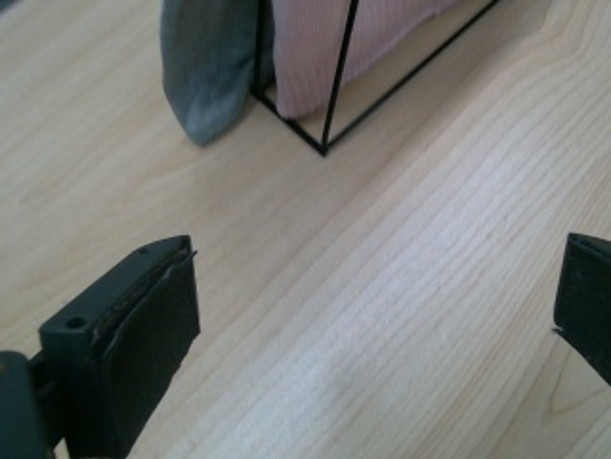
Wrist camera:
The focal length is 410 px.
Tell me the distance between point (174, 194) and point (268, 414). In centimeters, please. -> Close to 13.2 centimeters.
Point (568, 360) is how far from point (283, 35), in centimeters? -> Close to 18.5 centimeters.
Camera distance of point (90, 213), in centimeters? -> I'd say 25.2 centimeters.
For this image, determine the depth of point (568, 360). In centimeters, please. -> The depth is 16.8 centimeters.
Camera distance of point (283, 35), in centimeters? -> Somewhere near 18.0 centimeters.
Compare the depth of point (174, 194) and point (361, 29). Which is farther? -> I think point (174, 194).
